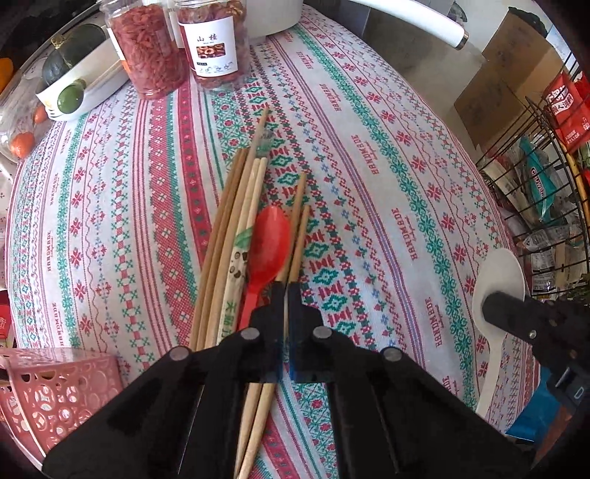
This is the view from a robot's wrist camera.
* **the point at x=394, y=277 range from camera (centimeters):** 14.1
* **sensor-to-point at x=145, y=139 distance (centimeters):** 16.5
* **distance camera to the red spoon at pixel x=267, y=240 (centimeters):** 13.6
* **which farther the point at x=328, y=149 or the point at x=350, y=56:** point at x=350, y=56
